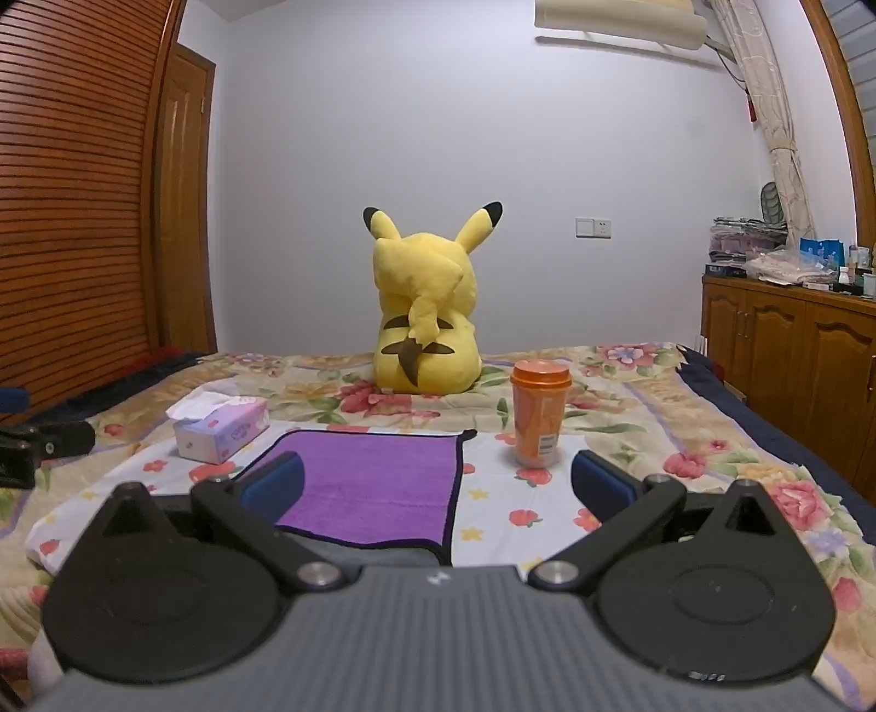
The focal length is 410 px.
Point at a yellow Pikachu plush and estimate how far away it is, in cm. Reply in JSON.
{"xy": [424, 275], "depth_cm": 80.5}
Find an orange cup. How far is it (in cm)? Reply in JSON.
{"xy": [542, 382], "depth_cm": 49.3}
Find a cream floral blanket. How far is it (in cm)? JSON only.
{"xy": [637, 414], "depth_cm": 70.6}
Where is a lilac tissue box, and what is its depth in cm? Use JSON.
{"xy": [214, 438], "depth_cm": 50.6}
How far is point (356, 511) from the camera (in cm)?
42.5
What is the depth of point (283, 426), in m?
0.674
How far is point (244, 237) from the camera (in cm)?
188.6
